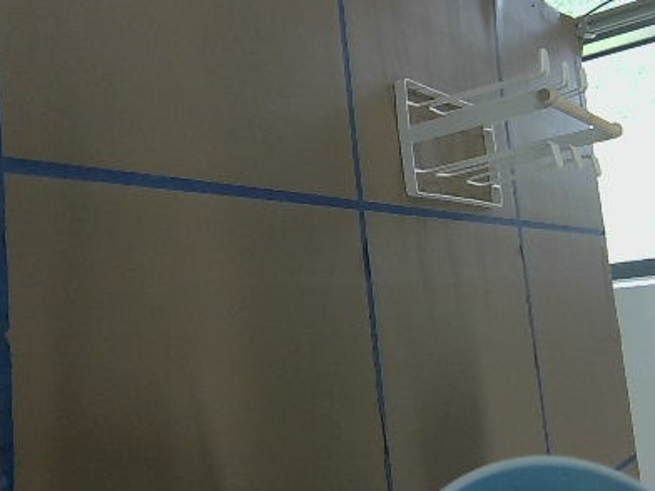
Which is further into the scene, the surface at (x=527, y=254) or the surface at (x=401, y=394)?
surface at (x=527, y=254)
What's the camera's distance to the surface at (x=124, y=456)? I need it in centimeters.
50.9
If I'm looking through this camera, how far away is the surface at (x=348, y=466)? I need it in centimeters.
70.3
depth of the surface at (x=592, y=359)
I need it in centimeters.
126.9
